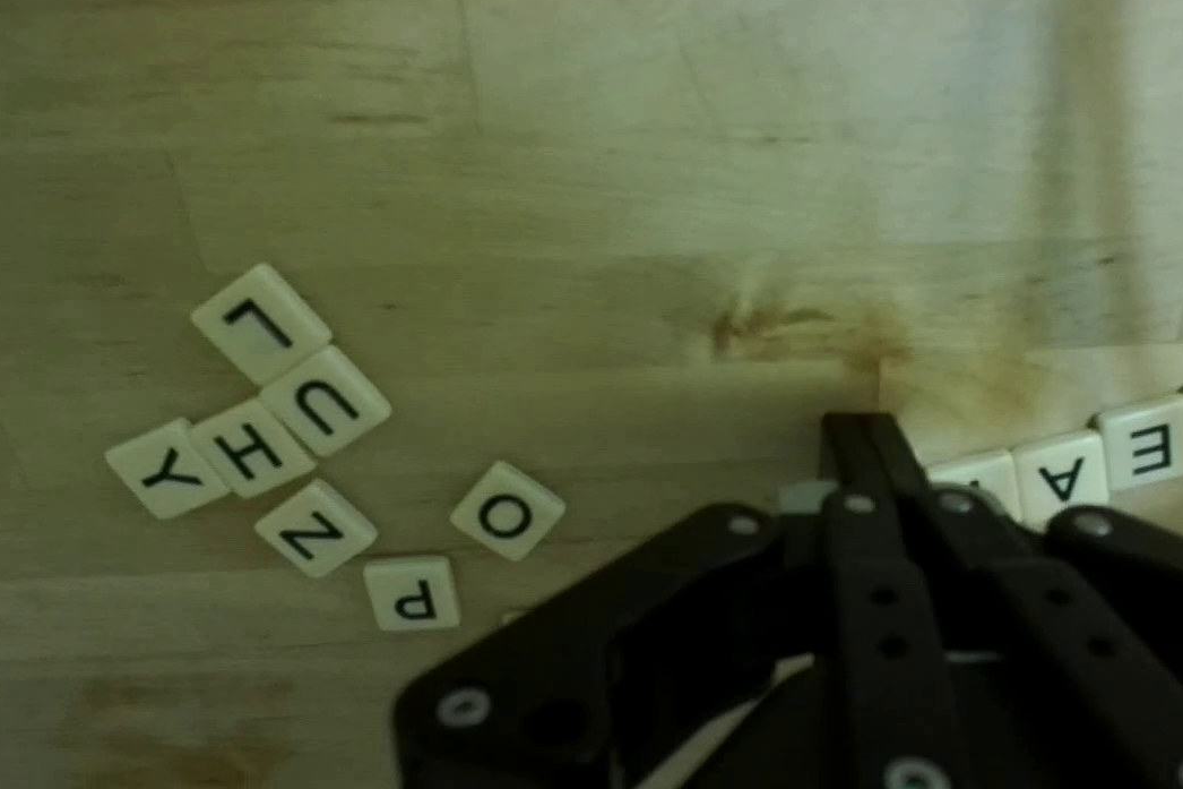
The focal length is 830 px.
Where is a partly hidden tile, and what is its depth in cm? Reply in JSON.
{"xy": [157, 462], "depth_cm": 17.0}
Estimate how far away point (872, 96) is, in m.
0.146
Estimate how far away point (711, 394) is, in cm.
17.1
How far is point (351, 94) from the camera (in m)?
0.144
